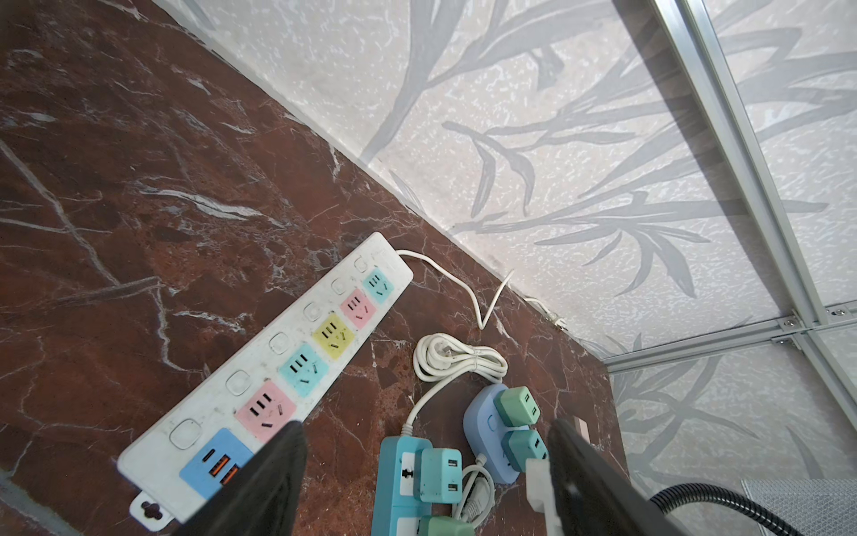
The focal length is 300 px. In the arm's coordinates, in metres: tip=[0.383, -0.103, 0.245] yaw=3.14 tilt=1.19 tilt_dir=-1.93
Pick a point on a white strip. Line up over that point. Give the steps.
White strip: pixel (259, 366)
Where the gripper would land: (232, 468)
Gap right in the picture ≈ -0.007 m, ignoring height (the point only appears right of the landing spot because of the viewpoint)
Gap up in the picture ≈ 0.068 m
Picture right, in the arm's axes = (cos(yaw), sin(yaw)) = (cos(3.14), sin(3.14)) = (-1.000, 0.002)
Picture up, in the arm's axes = (-sin(yaw), cos(yaw)) = (-0.002, -1.000)
Move = gap right × picture right + gap up × picture up = -0.007 × (-1.000, 0.002) + 0.068 × (-0.002, -1.000) = (0.007, -0.068) m
New position = tip + move = (0.383, -0.103) + (0.007, -0.068) = (0.390, -0.171) m
Length of the move = √(0.007² + (-0.068)²) = 0.068 m
Already lined up (within 0.02 m)? 0.068 ≥ 0.02, so no
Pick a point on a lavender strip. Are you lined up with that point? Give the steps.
Lavender strip: pixel (478, 413)
Where the gripper would land: (232, 468)
Gap right in the picture ≈ 0.267 m
Gap up in the picture ≈ 0.059 m
Picture right, in the arm's axes = (cos(yaw), sin(yaw)) = (cos(3.14), sin(3.14)) = (-1.000, 0.002)
Picture up, in the arm's axes = (-sin(yaw), cos(yaw)) = (-0.002, -1.000)
Move = gap right × picture right + gap up × picture up = 0.267 × (-1.000, 0.002) + 0.059 × (-0.002, -1.000) = (-0.267, -0.058) m
New position = tip + move = (0.383, -0.103) + (-0.267, -0.058) = (0.116, -0.161) m
Length of the move = √((-0.267)² + (-0.058)²) = 0.273 m
Lined up (within 0.02 m)? 0.273 ≥ 0.02, so no
